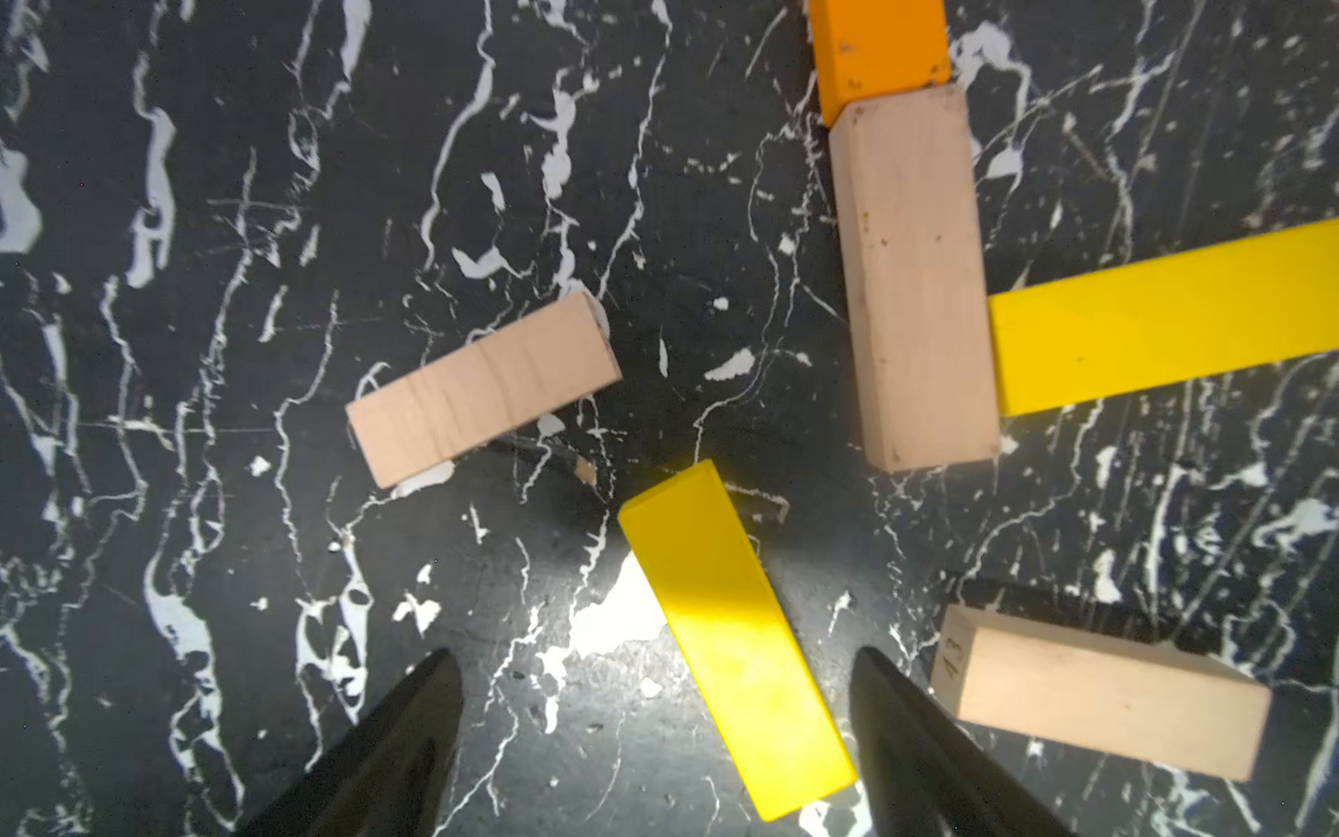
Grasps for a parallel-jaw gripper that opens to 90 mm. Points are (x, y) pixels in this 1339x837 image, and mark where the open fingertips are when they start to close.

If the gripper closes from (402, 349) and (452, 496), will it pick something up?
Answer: Yes

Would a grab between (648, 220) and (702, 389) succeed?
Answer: No

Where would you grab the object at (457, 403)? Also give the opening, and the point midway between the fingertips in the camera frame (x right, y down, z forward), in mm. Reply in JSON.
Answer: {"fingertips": [[462, 312], [527, 469]], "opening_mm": 47, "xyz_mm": [-48, -4, 138]}

